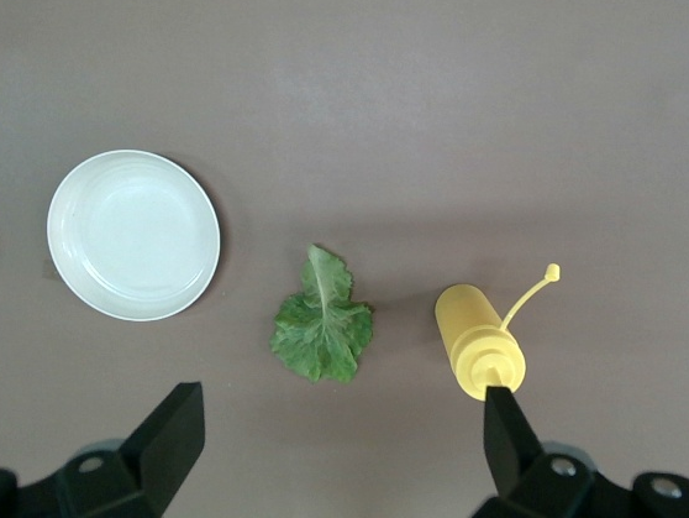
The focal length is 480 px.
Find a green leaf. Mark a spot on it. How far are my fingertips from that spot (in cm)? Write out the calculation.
Where the fingertips would meet: pixel (349, 397), depth ≈ 16.4 cm
Green leaf: pixel (324, 329), depth ≈ 56.2 cm
Ahead = object depth − fingertip depth = 56.2 − 16.4 = 39.8 cm
Right of the fingertips ≈ -5.6 cm
Down from the fingertips ≈ 6.5 cm
Distance = √(ahead² + right² + down²) = √(39.8² + (-5.6)² + 6.5²) = 40.7 cm
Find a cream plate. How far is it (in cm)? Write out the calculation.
Location: (132, 228)
Edges: (48, 236), (219, 236)
Span in the image = 219 − 48 = 171 px
Actual span ≈ 19.7 cm
Distance from the camera = focal length × actual span / span in the image = 480 × 19.7 / 171 = 55.3 cm
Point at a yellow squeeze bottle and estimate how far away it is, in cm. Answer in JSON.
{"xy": [485, 356], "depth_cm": 40.7}
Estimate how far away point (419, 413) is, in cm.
59.8
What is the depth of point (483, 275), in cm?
57.0
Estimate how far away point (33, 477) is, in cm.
61.6
